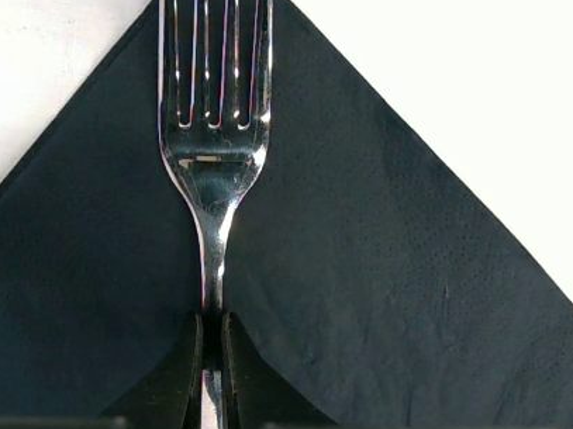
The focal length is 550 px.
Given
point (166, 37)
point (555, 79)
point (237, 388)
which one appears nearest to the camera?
point (237, 388)

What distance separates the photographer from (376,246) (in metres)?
0.15

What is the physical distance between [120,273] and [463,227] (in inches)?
3.66

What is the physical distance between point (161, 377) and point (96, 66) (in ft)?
0.25

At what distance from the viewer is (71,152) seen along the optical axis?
5.29 inches

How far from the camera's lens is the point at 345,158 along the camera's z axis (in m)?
0.14

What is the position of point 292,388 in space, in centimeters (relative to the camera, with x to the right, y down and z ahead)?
(0.1, 3.0, 9.4)

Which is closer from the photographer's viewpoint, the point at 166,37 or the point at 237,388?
the point at 237,388

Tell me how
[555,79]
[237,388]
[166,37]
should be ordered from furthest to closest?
[555,79] → [166,37] → [237,388]

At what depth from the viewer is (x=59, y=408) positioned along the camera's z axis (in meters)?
0.15

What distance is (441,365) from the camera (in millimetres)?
164

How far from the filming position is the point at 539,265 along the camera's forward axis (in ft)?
0.53

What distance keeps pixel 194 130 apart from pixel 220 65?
16mm

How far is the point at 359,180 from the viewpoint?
14.7 cm

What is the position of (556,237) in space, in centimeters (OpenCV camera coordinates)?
(7.4, 0.7, 16.0)

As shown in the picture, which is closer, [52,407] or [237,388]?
[237,388]

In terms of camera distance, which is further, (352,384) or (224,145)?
(352,384)

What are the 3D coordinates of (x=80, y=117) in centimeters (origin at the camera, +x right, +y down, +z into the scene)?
(-5.0, -2.4, 13.3)

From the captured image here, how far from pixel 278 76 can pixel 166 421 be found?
0.293ft

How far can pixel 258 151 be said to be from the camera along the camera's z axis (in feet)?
0.44

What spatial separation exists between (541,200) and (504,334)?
39 mm

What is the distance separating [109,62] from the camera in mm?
131
